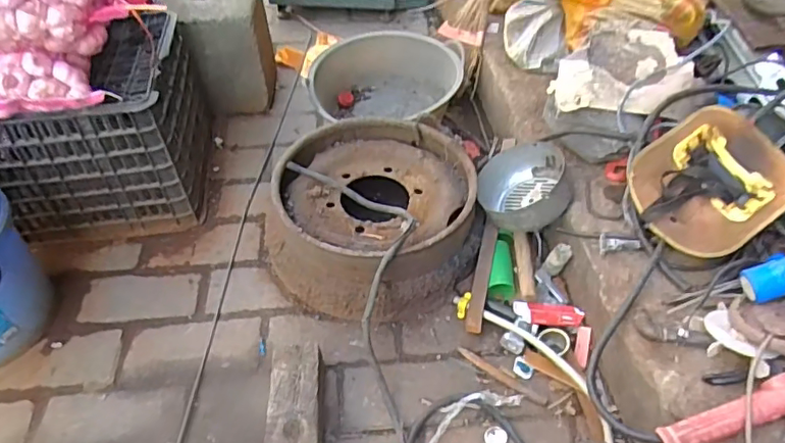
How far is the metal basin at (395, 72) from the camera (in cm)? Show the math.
Edge pixels: (307, 74), (463, 79)
Actual size ≈ 38.9 cm
Size in pixels = √((463 − 307)² + (79 − 74)²) = 156 px
Focal length ≈ 570 px
Distance = focal length × actual size ÷ size in pixels = 570 × 38.9 ÷ 156 = 142.1 cm
